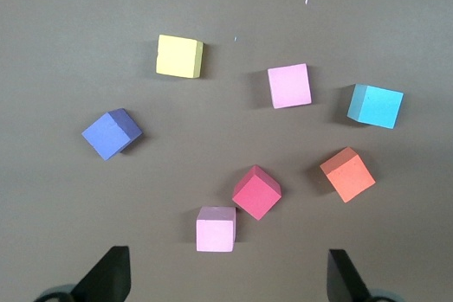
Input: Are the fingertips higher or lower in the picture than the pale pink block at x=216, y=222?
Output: The fingertips are lower in the picture.
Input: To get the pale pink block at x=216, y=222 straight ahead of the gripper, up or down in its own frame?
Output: In the gripper's frame, the vertical direction toward the pale pink block at x=216, y=222 is down.
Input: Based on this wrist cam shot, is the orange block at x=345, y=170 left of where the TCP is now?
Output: No.
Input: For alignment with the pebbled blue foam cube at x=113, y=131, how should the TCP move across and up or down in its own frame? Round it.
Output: The gripper should go 21 cm left and 4 cm up.
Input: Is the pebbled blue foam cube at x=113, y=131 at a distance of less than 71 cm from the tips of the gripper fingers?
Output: Yes.
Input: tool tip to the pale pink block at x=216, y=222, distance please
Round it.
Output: Close to 42 cm.
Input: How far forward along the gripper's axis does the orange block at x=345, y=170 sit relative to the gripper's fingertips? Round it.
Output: Still 39 cm.
